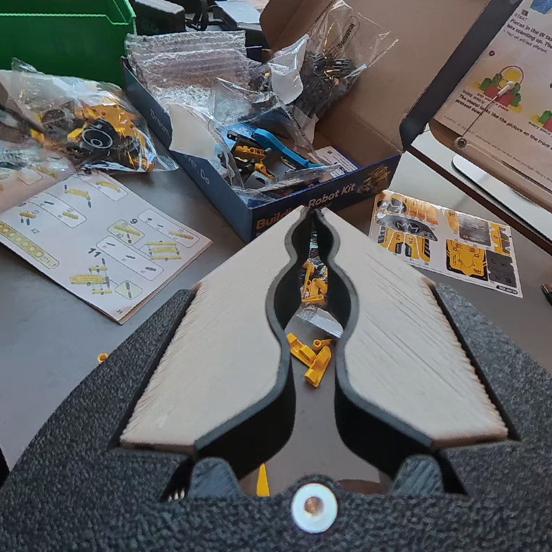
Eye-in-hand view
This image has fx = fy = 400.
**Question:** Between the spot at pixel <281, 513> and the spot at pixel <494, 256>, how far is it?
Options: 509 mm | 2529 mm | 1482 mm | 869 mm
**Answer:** 509 mm

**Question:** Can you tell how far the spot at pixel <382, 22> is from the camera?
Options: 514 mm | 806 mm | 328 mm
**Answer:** 514 mm

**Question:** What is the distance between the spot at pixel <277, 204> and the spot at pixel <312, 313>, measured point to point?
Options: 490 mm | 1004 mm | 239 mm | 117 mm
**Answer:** 117 mm

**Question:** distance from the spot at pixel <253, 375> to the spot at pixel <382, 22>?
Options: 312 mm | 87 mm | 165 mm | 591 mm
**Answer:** 591 mm

